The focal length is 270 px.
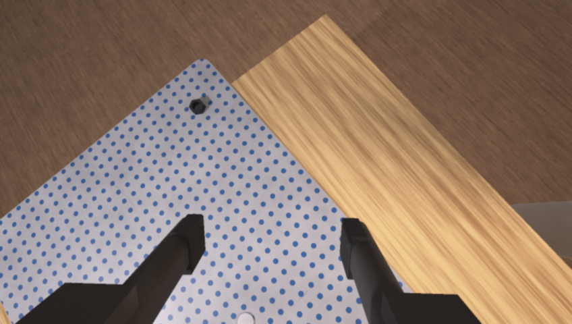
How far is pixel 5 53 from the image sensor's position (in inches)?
54.15

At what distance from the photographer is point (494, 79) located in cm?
109.1

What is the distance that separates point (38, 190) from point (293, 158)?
0.377 metres

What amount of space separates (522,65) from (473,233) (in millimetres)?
1155

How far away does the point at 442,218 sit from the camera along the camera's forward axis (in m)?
0.335

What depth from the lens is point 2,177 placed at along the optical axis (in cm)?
123.8

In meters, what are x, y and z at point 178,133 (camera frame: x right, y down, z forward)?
(-0.155, -0.041, 0.392)

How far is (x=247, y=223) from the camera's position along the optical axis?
356mm

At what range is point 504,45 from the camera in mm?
1114

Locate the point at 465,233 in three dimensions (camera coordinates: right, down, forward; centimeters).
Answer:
(21.8, 8.7, 32.9)

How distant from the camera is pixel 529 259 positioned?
1.039 ft

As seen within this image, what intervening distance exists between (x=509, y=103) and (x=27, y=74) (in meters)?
2.175

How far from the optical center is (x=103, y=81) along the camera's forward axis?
1.282 meters

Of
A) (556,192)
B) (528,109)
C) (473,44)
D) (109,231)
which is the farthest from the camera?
(473,44)

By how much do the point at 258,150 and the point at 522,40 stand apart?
133.5 centimetres

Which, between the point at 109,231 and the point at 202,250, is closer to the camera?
the point at 202,250

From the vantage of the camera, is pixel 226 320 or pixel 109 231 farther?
pixel 109 231
